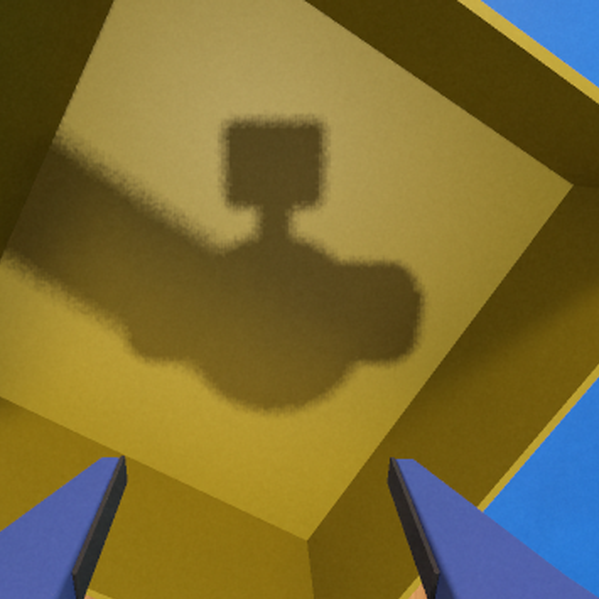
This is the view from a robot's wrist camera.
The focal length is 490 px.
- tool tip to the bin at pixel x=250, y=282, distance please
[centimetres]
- From the end effector fingertips to the bin at pixel x=250, y=282 it is 15.0 cm.
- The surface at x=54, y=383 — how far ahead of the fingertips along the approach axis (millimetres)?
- Projected onto the approach axis, the distance from the fingertips to the surface at x=54, y=383 comes to 146 mm.
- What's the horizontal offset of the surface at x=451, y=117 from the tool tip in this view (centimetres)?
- With respect to the gripper tips, the lateral displacement of the surface at x=451, y=117 is 8.1 cm to the right.
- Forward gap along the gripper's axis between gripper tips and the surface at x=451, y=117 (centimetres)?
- In the gripper's forward direction, the gap from the tips to the surface at x=451, y=117 measures 15.3 cm.
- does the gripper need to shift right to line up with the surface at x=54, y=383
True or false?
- false
